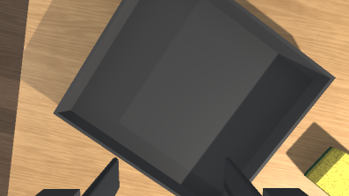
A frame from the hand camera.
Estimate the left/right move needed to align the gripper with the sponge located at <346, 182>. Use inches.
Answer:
11.0 inches to the right.
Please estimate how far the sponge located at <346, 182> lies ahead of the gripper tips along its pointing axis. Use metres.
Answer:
0.211 metres.
